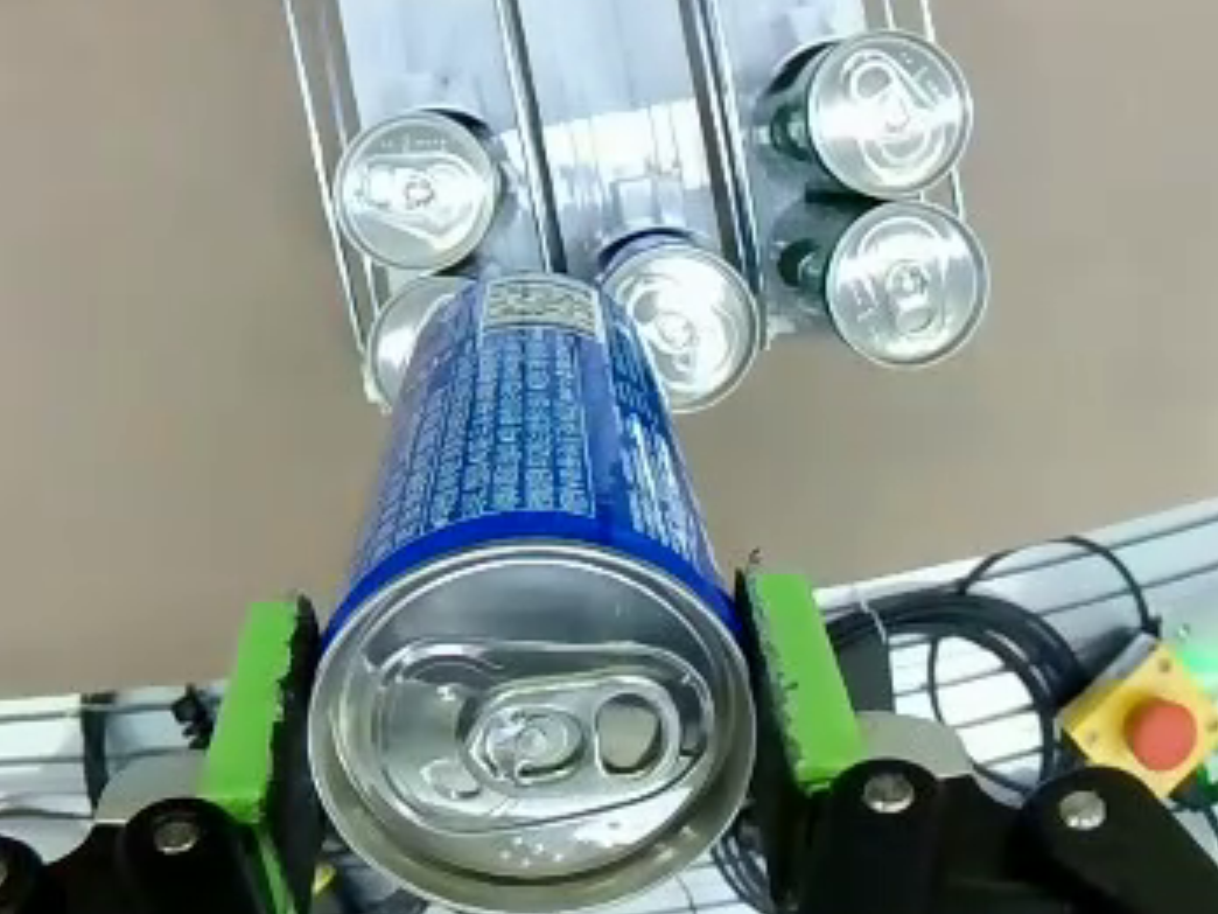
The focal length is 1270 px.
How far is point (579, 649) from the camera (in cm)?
12.6
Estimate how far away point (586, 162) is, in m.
0.509
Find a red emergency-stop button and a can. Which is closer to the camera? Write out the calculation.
Red emergency-stop button: pixel (1160, 730), depth ≈ 56.4 cm
Can: pixel (694, 313), depth ≈ 37.8 cm
Depths: 37.8 < 56.4
Closer: can
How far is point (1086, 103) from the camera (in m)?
0.490
